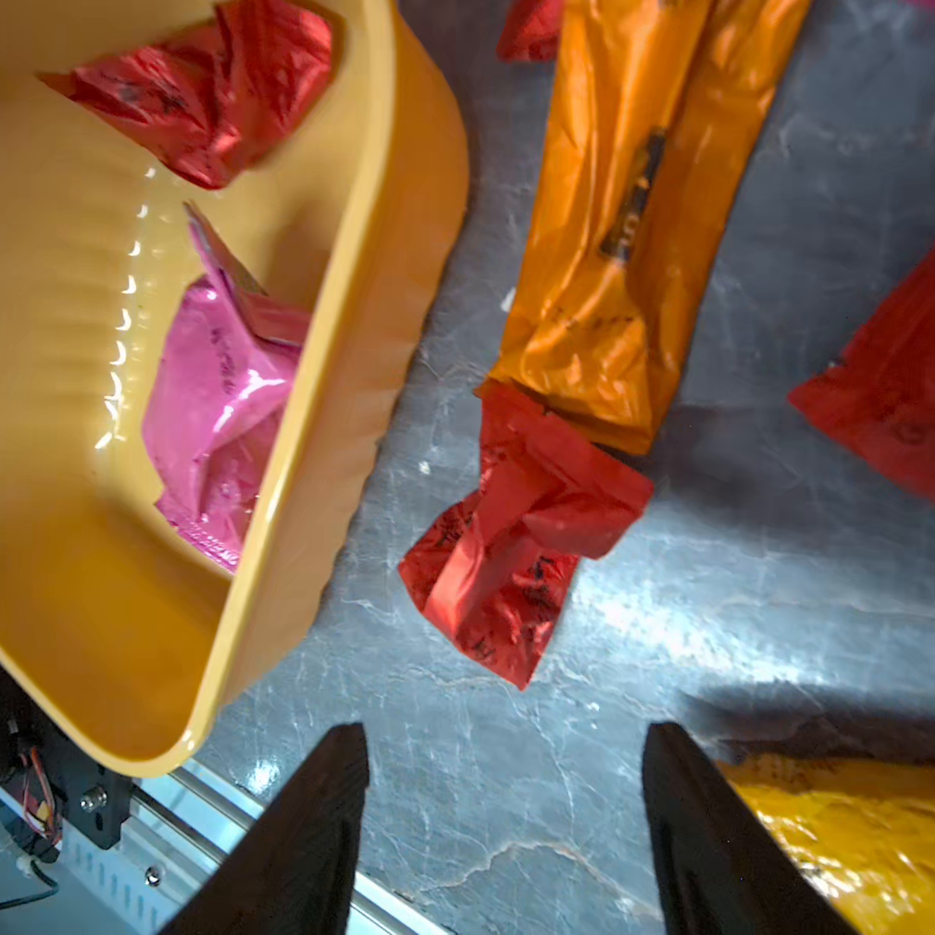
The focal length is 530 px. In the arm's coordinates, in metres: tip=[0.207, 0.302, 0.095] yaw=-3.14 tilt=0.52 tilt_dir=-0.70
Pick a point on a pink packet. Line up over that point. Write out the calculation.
Pink packet: pixel (222, 384)
Where the gripper would land: (602, 596)
Gap right in the image ≈ -0.105 m
Gap up in the image ≈ 0.063 m
Image right, in the arm's axes = (cos(yaw), sin(yaw)) = (cos(-3.14), sin(-3.14)) = (-1.000, -0.002)
Image up, in the arm's axes = (-sin(yaw), cos(yaw)) = (0.002, -1.000)
Move = gap right × image right + gap up × image up = -0.105 × (-1.000, -0.002) + 0.063 × (0.002, -1.000) = (0.105, -0.063) m
Target = tip + move = (0.207, 0.302) + (0.105, -0.063) = (0.312, 0.239) m
Distance to move = √(0.105² + (-0.063)²) = 0.122 m
Lined up already (within 0.02 m)? 0.122 ≥ 0.02, so no
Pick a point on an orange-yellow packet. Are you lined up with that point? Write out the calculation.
Orange-yellow packet: pixel (669, 69)
Where the gripper would land: (602, 596)
Gap right in the image ≈ 0.018 m
Gap up in the image ≈ 0.128 m
Image right, in the arm's axes = (cos(yaw), sin(yaw)) = (cos(-3.14), sin(-3.14)) = (-1.000, -0.002)
Image up, in the arm's axes = (-sin(yaw), cos(yaw)) = (0.002, -1.000)
Move = gap right × image right + gap up × image up = 0.018 × (-1.000, -0.002) + 0.128 × (0.002, -1.000) = (-0.018, -0.128) m
Target = tip + move = (0.207, 0.302) + (-0.018, -0.128) = (0.189, 0.174) m
Distance to move = √((-0.018)² + (-0.128)²) = 0.129 m
Lined up (within 0.02 m)? 0.129 ≥ 0.02, so no
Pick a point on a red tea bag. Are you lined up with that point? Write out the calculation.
Red tea bag: pixel (555, 504)
Where the gripper would land: (602, 596)
Gap right in the image ≈ -0.005 m
Gap up in the image ≈ 0.035 m
Image right, in the arm's axes = (cos(yaw), sin(yaw)) = (cos(-3.14), sin(-3.14)) = (-1.000, -0.002)
Image up, in the arm's axes = (-sin(yaw), cos(yaw)) = (0.002, -1.000)
Move = gap right × image right + gap up × image up = -0.005 × (-1.000, -0.002) + 0.035 × (0.002, -1.000) = (0.005, -0.035) m
Target = tip + move = (0.207, 0.302) + (0.005, -0.035) = (0.212, 0.267) m
Distance to move = √(0.005² + (-0.035)²) = 0.035 m
Lined up (within 0.02 m)? 0.035 ≥ 0.02, so no
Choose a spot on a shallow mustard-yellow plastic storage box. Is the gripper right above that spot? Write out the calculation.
Shallow mustard-yellow plastic storage box: pixel (134, 637)
Where the gripper would land: (602, 596)
Gap right in the image ≈ -0.180 m
Gap up in the image ≈ -0.032 m
Image right, in the arm's axes = (cos(yaw), sin(yaw)) = (cos(-3.14), sin(-3.14)) = (-1.000, -0.002)
Image up, in the arm's axes = (-sin(yaw), cos(yaw)) = (0.002, -1.000)
Move = gap right × image right + gap up × image up = -0.180 × (-1.000, -0.002) + (-0.032) × (0.002, -1.000) = (0.180, 0.032) m
Target = tip + move = (0.207, 0.302) + (0.180, 0.032) = (0.387, 0.334) m
Distance to move = √(0.180² + 0.032²) = 0.183 m
Lined up (within 0.02 m)? 0.183 ≥ 0.02, so no
